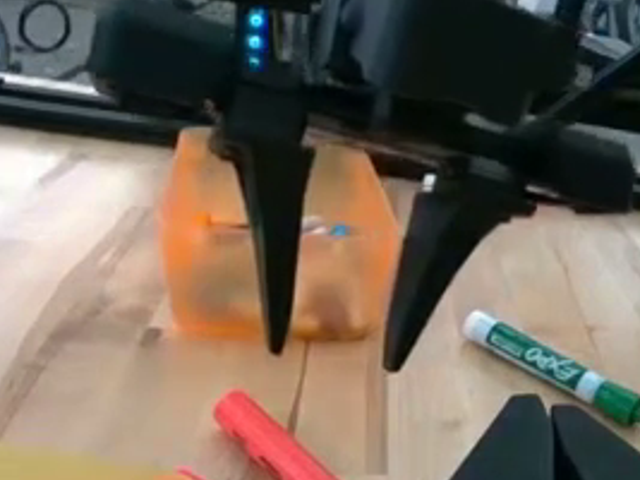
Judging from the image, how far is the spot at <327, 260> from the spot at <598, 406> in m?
Around 0.170 meters, point to point.
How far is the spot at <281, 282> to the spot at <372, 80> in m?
Estimated: 0.089 meters.
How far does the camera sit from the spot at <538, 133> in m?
About 0.270 meters.
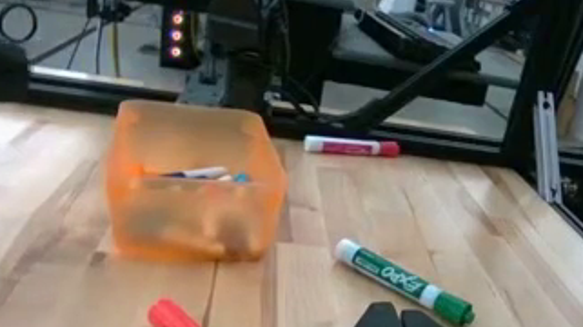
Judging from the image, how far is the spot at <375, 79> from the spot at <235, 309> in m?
Around 0.718 meters, point to point.
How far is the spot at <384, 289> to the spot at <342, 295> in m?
Estimated: 0.038 meters.
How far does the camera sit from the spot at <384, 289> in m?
About 0.440 meters.
